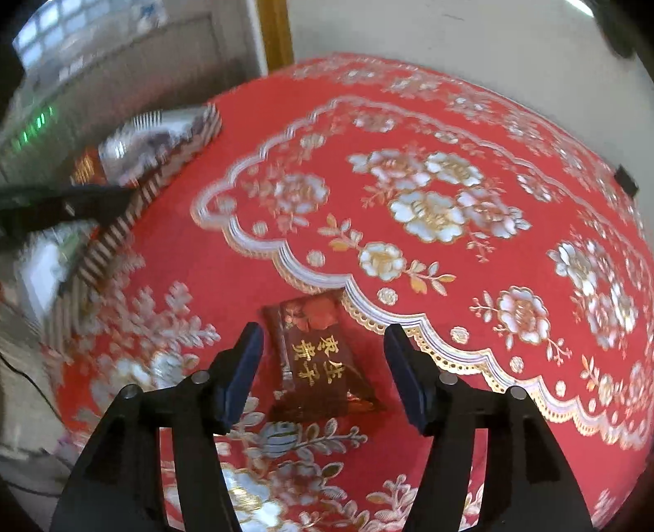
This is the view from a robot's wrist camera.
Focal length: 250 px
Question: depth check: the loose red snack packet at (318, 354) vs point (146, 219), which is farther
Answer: Point (146, 219) lies farther out.

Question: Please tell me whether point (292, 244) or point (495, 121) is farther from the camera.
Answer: point (495, 121)

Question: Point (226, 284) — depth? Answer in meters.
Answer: Roughly 0.159 m from the viewpoint.

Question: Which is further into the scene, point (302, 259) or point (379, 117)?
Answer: Point (379, 117) is the more distant one.

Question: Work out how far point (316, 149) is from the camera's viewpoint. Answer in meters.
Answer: The depth is 0.232 m.

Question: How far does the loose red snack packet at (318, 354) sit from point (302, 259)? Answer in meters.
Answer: Somewhere around 0.079 m.

